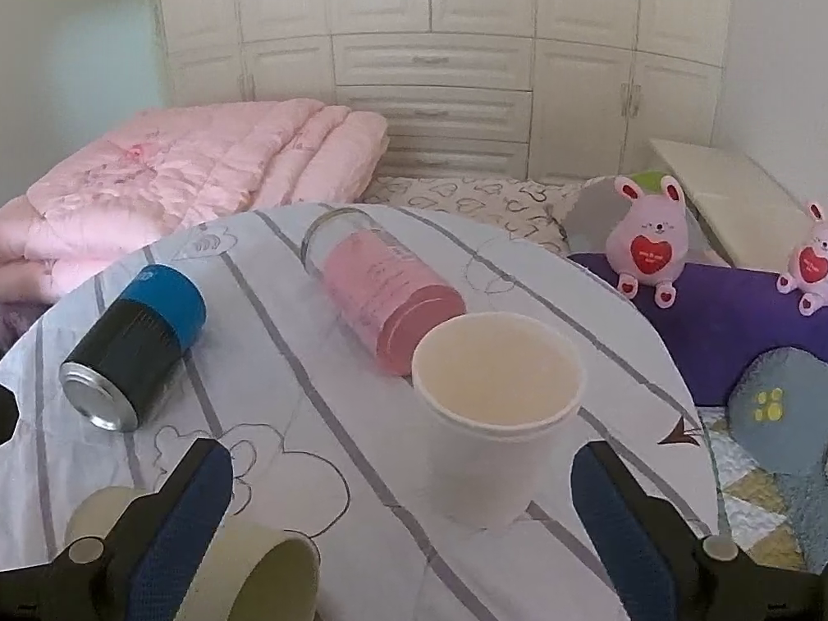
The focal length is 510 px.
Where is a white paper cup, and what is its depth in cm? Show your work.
Position in the image: (497, 380)
Edge pixels: (435, 428), (578, 405)
Apparent size = sqrt((578 - 435)**2 + (428 - 405)**2) = 145 px
Actual size ~ 5.6 cm
Distance = focal length * actual size / apparent size = 510 * 5.6 / 145 = 19.7 cm
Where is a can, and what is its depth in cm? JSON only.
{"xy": [114, 376], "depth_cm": 26.6}
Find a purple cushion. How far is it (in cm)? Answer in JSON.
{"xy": [725, 317], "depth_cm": 60.5}
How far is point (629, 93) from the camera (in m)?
1.681
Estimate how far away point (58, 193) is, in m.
1.042
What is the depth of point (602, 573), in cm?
21.0
